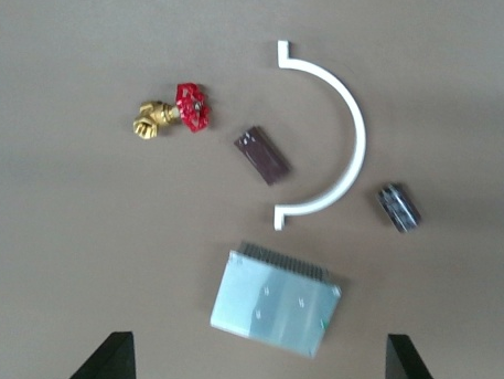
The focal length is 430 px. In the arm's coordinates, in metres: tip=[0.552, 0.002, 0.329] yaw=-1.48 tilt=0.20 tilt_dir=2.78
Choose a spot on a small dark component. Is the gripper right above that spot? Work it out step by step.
Small dark component: pixel (255, 145)
Spot straight below the gripper: (302, 173)
Gap right in the picture ≈ -0.049 m
Gap up in the picture ≈ 0.035 m
Picture right, in the arm's axes = (cos(yaw), sin(yaw)) = (cos(-1.48), sin(-1.48)) = (0.091, -0.996)
Picture up, in the arm's axes = (-sin(yaw), cos(yaw)) = (0.996, 0.091)
Move = gap right * picture right + gap up * picture up = -0.049 * (0.091, -0.996) + 0.035 * (0.996, 0.091) = (0.030, 0.052) m
Goal = tip + move = (0.552, 0.002) + (0.030, 0.052) = (0.582, 0.054) m
Length of the move = sqrt(0.030^2 + 0.052^2) = 0.060 m
Lined up (within 0.02 m)? 0.060 >= 0.02, so no
